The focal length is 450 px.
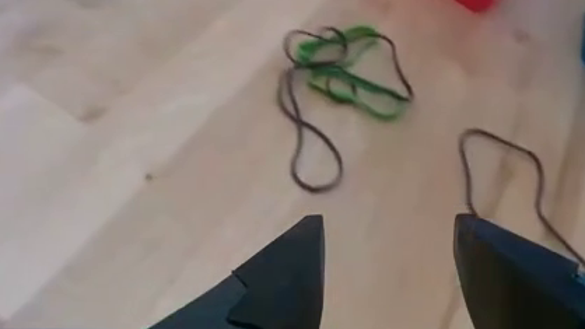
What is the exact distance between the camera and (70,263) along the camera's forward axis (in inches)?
9.28

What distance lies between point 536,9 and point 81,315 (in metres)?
0.477

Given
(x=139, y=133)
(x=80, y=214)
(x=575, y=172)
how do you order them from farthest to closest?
(x=575, y=172) > (x=139, y=133) > (x=80, y=214)

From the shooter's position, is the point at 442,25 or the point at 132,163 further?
the point at 442,25

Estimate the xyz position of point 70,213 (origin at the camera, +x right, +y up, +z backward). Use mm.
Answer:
(-113, -25, -248)

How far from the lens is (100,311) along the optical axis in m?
0.228

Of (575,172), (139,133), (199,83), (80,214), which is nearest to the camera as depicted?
(80,214)

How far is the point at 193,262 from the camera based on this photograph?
24.8 centimetres

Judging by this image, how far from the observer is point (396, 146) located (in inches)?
12.45

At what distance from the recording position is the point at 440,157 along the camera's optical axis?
0.320 m

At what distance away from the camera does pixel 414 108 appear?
338mm

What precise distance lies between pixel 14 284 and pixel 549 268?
23.5 centimetres

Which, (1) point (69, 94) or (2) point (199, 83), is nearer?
(1) point (69, 94)

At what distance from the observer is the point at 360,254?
0.271 m

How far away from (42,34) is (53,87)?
0.042 meters

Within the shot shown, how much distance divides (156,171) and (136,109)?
4.4 centimetres

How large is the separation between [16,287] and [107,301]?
40 millimetres

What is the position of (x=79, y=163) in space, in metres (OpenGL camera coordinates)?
(-0.115, 0.001, -0.261)

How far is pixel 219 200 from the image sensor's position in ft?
0.879

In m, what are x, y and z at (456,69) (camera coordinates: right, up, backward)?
(0.140, 0.081, -0.370)

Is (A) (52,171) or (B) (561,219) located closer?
(A) (52,171)

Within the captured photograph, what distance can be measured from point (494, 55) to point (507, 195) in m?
0.146

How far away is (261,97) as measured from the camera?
1.019ft
